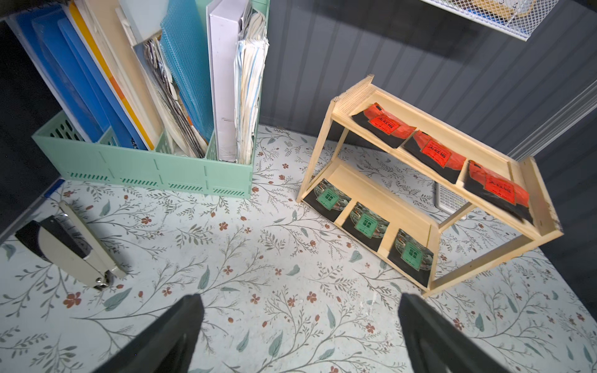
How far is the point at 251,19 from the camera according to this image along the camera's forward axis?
313 millimetres

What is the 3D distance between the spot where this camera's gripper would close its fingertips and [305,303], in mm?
281

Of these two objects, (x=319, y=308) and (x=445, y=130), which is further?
(x=445, y=130)

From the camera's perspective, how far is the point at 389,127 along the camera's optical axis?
0.323m

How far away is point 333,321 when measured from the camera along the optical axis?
0.336 meters

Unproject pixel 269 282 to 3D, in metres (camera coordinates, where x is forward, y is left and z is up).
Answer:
(0.352, 0.048, -0.151)

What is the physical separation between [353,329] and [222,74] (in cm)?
42.8

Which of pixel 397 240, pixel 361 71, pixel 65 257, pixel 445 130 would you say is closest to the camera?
pixel 65 257

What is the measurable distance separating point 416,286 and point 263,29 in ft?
1.650

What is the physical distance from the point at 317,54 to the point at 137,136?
41.9 cm

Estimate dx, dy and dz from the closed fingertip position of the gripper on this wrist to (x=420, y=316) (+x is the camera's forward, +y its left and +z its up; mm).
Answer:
(-15, -47, 4)

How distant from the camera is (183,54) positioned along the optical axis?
0.318 metres

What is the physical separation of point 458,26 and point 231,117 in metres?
0.539

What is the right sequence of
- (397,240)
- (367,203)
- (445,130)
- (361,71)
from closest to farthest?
(445,130)
(397,240)
(367,203)
(361,71)

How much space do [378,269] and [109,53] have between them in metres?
0.537

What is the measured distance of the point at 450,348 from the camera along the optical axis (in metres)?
0.065

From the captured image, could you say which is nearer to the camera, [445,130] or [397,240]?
[445,130]

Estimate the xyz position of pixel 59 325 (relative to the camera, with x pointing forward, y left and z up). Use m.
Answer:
(0.261, 0.299, -0.163)

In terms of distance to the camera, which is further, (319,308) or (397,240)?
(397,240)

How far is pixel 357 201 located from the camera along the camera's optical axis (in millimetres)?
483

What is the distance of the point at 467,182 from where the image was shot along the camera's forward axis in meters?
0.281

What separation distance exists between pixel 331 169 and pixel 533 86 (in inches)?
22.99

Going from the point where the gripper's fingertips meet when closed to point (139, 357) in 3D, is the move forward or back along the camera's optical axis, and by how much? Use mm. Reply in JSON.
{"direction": "back", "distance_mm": 34}

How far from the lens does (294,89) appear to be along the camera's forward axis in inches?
22.39

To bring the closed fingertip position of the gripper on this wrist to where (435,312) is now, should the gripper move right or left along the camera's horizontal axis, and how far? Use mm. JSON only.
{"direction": "right", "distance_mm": 53}

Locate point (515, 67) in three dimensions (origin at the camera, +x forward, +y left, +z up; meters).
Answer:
(0.526, -0.547, 0.280)

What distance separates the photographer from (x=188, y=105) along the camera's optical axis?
34.6cm
